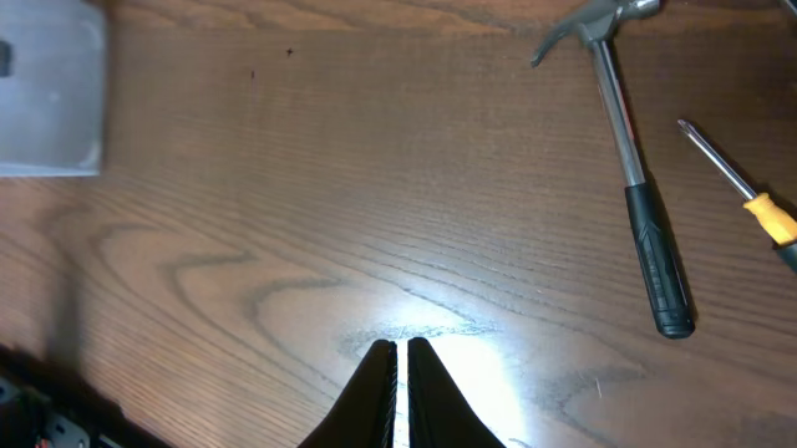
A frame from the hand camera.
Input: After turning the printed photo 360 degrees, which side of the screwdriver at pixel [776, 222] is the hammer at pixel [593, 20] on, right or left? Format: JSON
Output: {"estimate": "left"}
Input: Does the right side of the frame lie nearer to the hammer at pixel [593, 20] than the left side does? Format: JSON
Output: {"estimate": "yes"}
